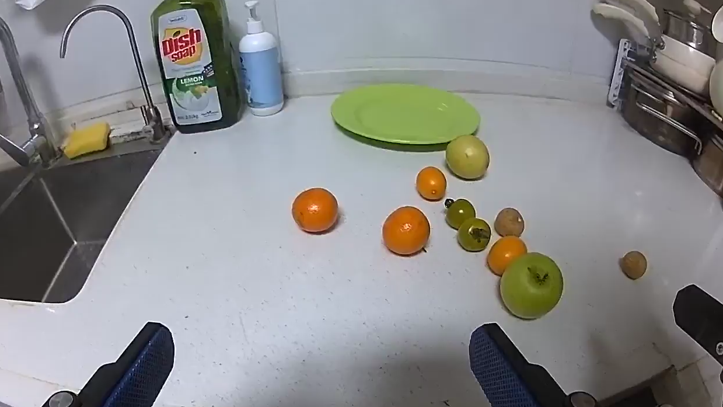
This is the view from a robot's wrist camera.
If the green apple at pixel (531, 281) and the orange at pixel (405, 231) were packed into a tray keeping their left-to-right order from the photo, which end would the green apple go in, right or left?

right

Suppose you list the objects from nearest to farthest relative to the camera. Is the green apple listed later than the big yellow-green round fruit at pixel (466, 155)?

no

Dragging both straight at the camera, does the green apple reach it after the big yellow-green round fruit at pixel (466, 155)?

no

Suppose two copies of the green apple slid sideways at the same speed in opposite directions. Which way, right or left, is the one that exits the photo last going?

left

